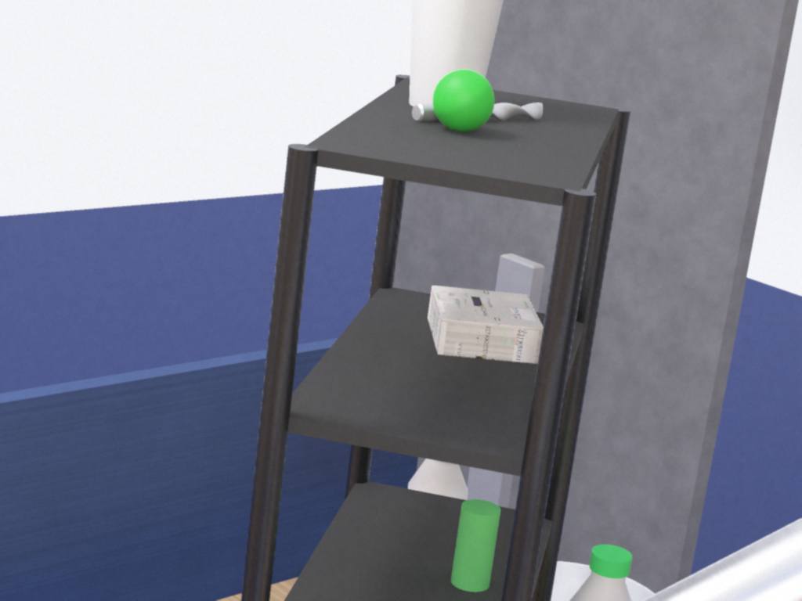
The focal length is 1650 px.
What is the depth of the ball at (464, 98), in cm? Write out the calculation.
Real size ≈ 3.9 cm
Edge pixels: (441, 122), (485, 78)
Size in pixels = √((485 - 441)² + (122 - 78)²) = 62 px
Distance = focal length · real size / size in pixels = 1650 · 3.9 / 62 = 103.8 cm
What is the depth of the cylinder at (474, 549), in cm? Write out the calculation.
Real size ≈ 6.5 cm
Edge pixels: (469, 591), (482, 500)
Size in pixels = √((482 - 469)² + (591 - 500)²) = 92 px
Distance = focal length · real size / size in pixels = 1650 · 6.5 / 92 = 116.6 cm
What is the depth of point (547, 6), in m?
3.275
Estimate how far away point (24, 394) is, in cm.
142.1
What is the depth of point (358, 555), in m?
1.210
